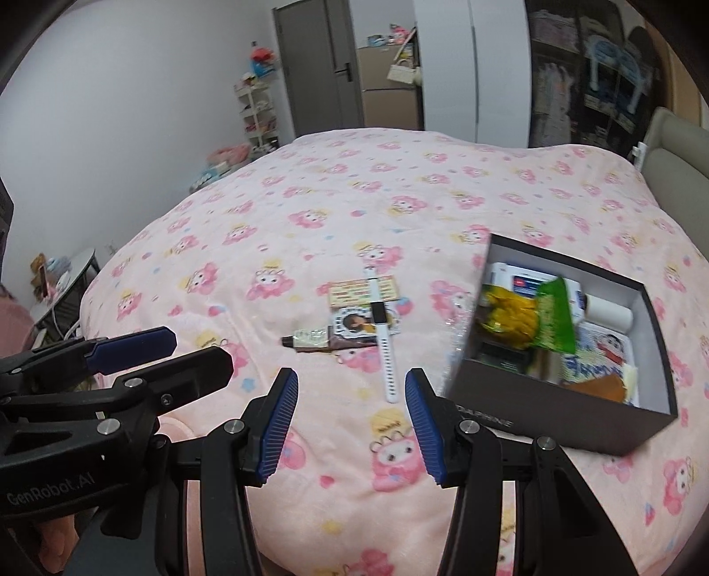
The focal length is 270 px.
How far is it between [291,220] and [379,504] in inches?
22.66

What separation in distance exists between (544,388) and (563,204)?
2.352 ft

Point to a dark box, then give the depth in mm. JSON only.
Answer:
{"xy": [554, 412], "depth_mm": 196}

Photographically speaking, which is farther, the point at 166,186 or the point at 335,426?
the point at 166,186

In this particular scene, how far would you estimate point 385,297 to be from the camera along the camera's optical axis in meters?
0.411

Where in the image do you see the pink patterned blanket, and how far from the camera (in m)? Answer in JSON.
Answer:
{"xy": [310, 200], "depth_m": 0.677}

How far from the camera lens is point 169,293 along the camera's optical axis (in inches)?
18.46

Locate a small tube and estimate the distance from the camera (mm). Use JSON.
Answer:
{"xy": [308, 339], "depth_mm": 375}

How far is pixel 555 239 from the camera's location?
1.545 ft

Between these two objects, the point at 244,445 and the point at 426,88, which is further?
the point at 426,88

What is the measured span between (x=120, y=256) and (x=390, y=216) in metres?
0.826

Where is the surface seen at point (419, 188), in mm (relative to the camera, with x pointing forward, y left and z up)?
(678, -187, 312)

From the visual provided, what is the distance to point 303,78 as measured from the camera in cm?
211.4

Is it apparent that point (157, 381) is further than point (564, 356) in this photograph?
No

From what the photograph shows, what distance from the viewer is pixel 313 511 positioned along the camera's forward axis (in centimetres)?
21.3

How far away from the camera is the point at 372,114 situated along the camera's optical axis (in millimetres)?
1839

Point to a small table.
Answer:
[82,263]

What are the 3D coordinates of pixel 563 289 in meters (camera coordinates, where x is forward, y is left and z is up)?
(0.246, -0.247, 0.015)

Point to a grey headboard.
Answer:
(678,146)

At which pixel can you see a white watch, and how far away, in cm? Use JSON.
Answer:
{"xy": [383, 337], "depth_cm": 35.8}

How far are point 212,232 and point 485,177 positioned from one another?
81.1 centimetres

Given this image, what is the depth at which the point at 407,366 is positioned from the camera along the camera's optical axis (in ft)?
1.074

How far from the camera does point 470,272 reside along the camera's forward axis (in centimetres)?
43.4
